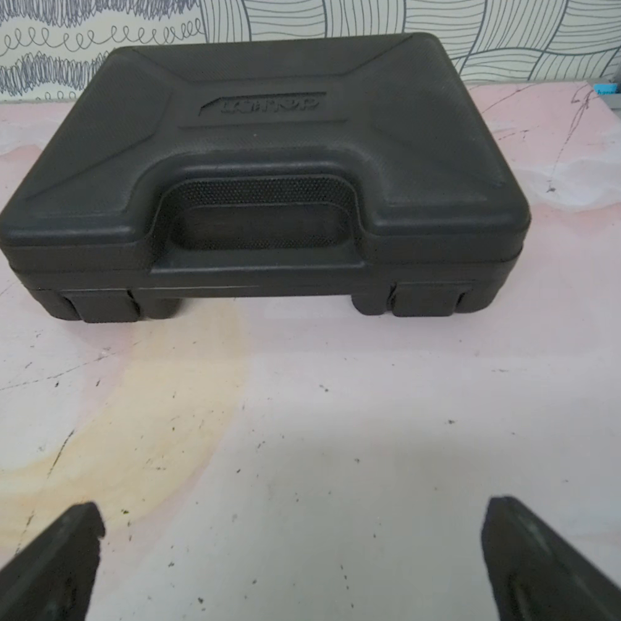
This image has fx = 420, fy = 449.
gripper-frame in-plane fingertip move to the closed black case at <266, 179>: Left 12 mm and up 39 mm.
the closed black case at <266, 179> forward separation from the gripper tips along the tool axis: 148 mm.
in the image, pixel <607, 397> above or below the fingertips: Above.
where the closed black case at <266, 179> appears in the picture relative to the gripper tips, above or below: Above.
